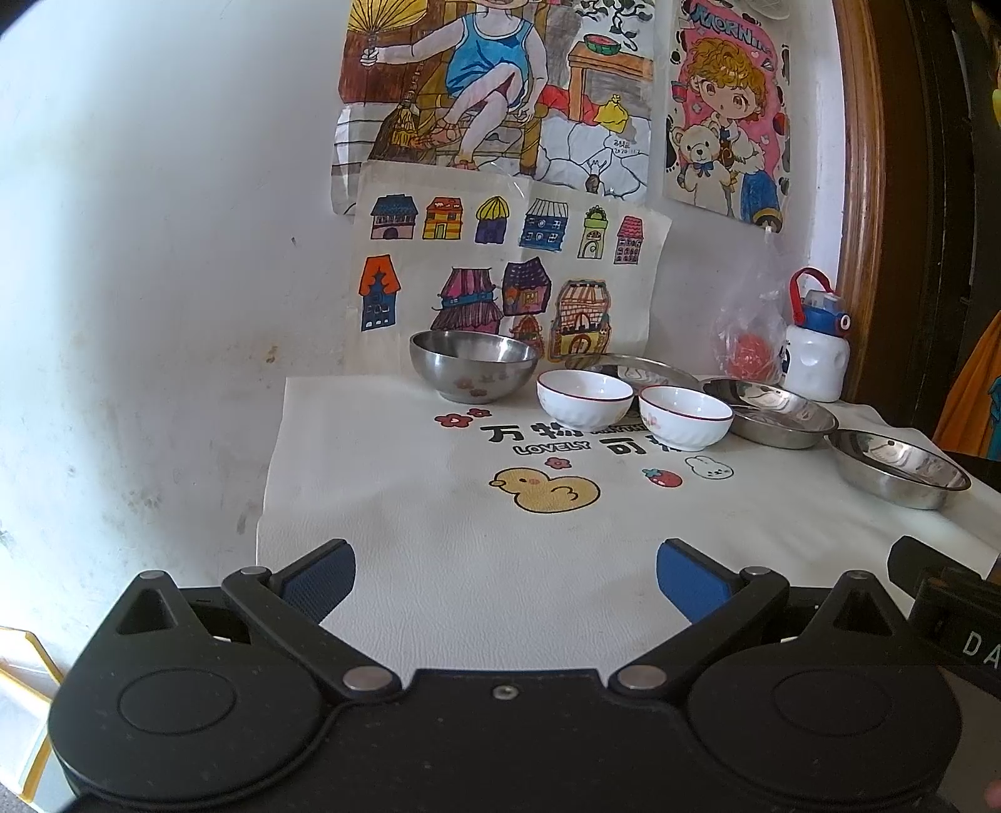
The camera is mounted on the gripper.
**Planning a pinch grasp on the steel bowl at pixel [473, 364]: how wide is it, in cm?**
11.3cm.

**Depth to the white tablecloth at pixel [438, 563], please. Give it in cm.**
23.3cm.

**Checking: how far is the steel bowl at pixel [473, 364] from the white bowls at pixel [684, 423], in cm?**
18.9cm.

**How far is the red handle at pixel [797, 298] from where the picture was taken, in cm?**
56.2cm.

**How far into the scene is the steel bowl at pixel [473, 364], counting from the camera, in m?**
0.413m.

